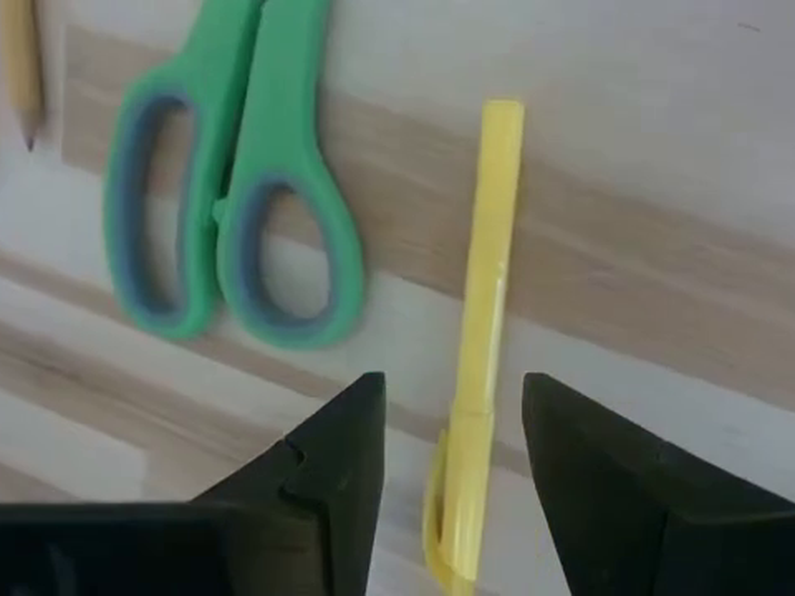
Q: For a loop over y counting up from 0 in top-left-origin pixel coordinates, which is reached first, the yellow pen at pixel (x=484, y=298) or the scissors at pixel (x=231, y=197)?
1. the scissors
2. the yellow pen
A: 1
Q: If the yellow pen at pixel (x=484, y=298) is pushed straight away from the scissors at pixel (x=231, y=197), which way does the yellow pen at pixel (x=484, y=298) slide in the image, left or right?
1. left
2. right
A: 2
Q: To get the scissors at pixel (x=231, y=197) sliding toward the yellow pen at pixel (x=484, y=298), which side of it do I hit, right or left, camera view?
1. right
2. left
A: 2
